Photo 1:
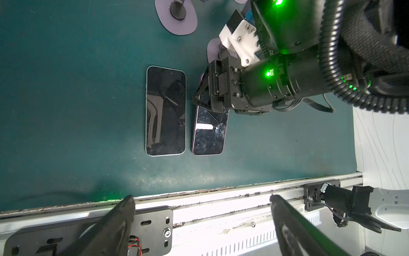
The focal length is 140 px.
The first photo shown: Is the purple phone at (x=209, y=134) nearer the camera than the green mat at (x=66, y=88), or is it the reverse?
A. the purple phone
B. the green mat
B
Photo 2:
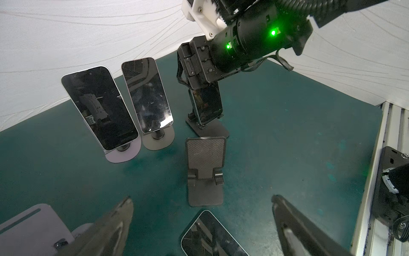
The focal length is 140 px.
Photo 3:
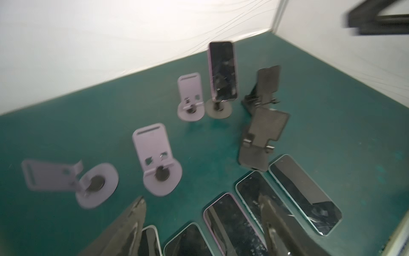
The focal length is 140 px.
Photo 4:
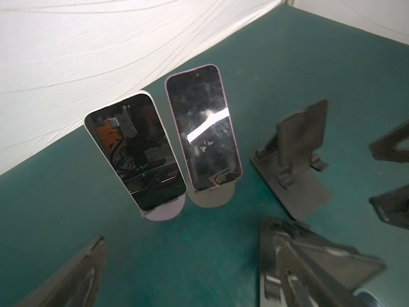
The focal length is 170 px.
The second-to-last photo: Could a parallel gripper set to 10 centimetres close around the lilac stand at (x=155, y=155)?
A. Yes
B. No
A
